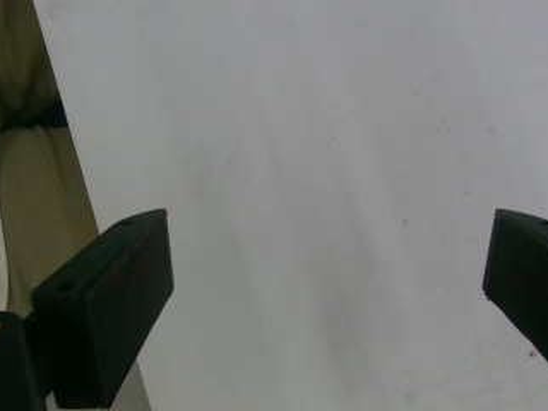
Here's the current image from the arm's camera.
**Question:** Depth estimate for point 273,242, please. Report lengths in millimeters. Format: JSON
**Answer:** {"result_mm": 200}

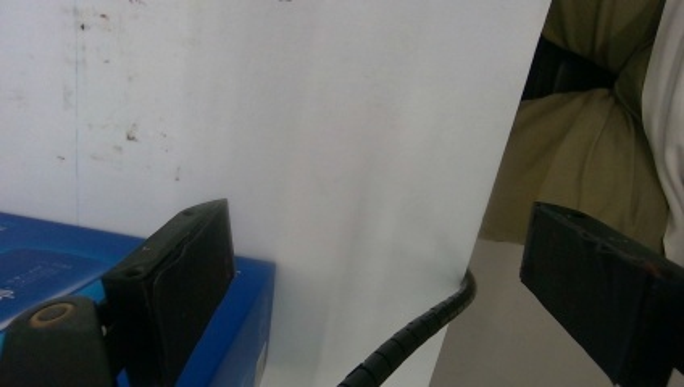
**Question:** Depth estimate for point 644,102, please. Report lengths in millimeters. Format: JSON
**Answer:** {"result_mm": 305}

